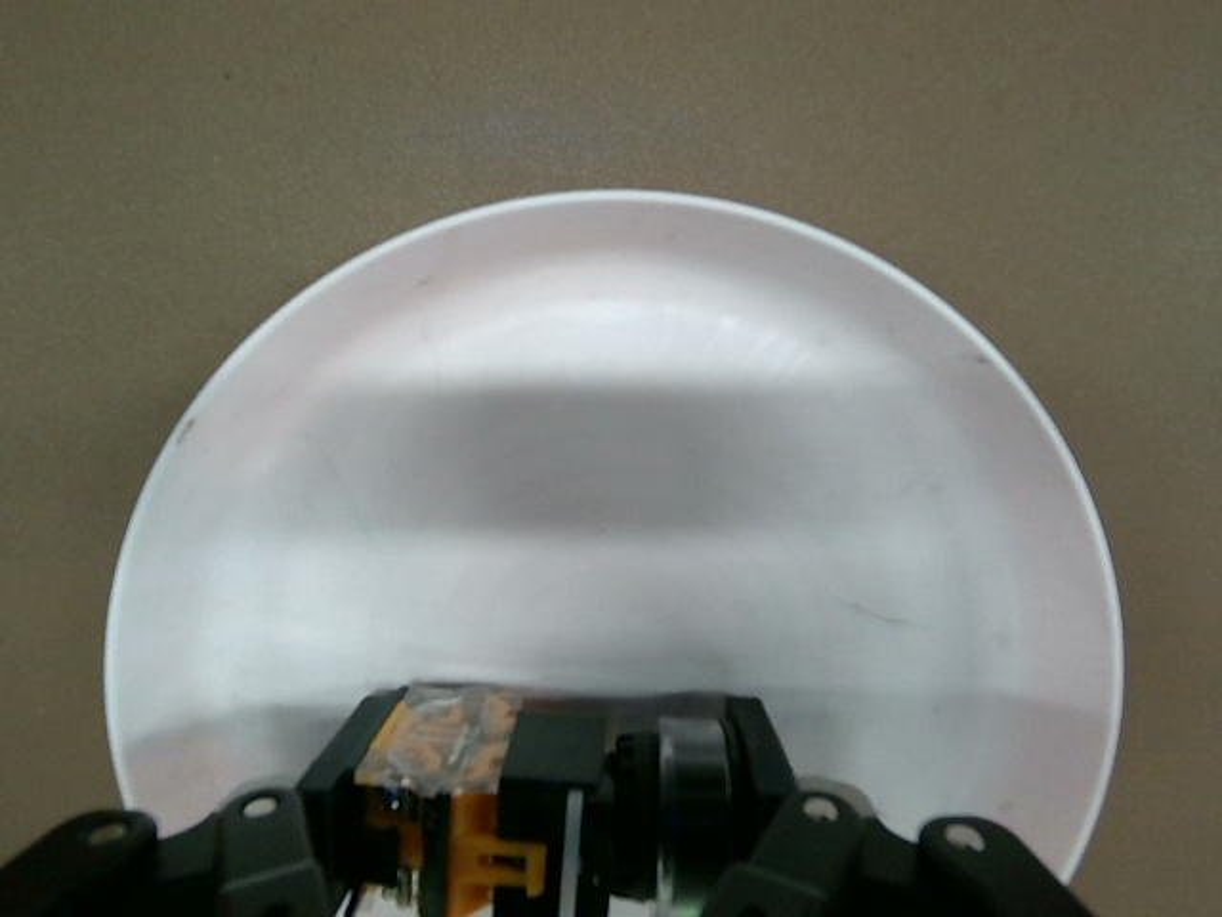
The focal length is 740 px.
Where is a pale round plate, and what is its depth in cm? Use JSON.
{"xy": [596, 440], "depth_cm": 14.1}
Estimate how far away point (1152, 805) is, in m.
0.156
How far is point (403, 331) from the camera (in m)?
0.131
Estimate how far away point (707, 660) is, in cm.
14.8
